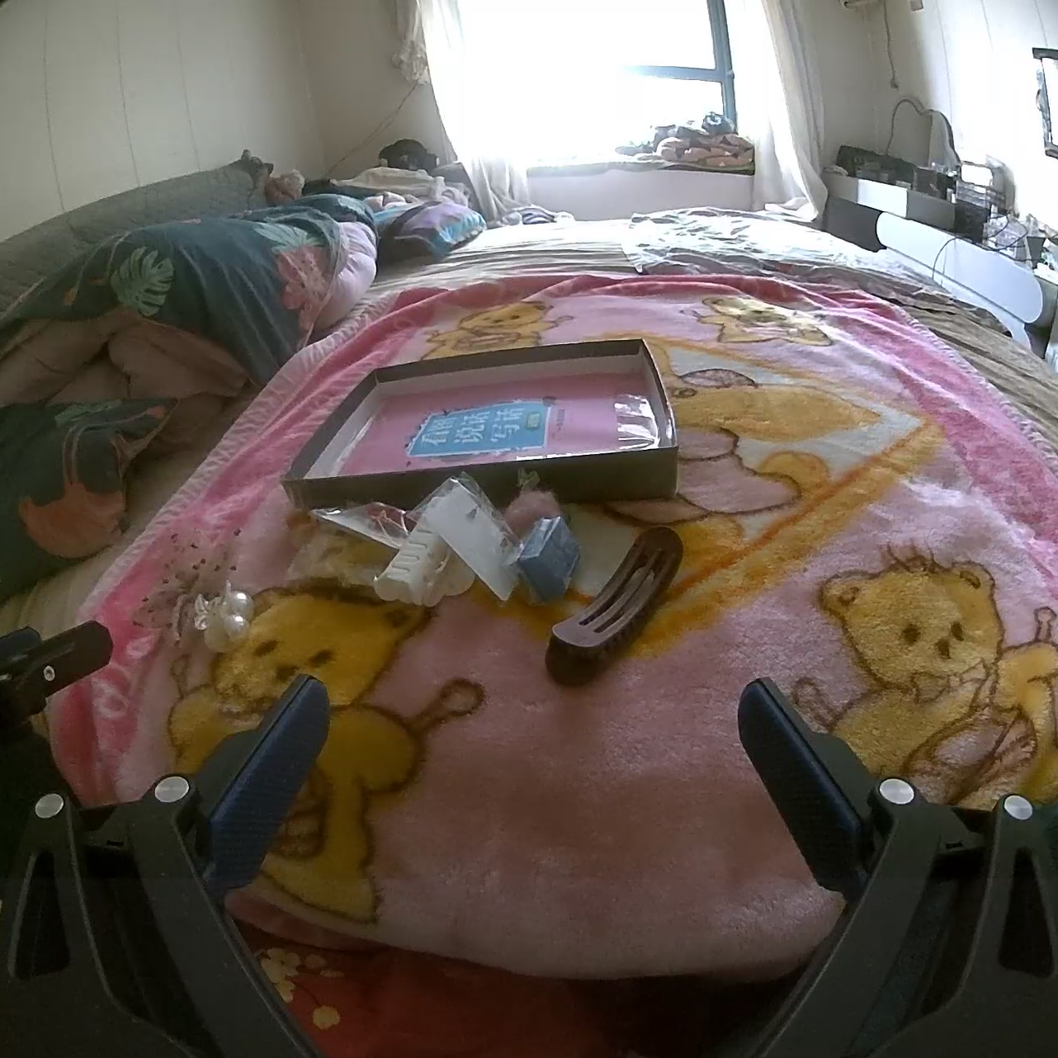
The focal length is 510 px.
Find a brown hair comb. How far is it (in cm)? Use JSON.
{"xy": [581, 646], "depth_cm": 22.8}
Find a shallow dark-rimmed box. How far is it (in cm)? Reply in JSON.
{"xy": [581, 415], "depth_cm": 44.6}
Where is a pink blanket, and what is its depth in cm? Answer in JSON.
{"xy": [893, 549], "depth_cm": 27.5}
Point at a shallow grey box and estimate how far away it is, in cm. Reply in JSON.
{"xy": [631, 471], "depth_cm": 33.4}
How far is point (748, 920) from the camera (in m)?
0.153
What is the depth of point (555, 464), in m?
0.333
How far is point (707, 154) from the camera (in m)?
2.106
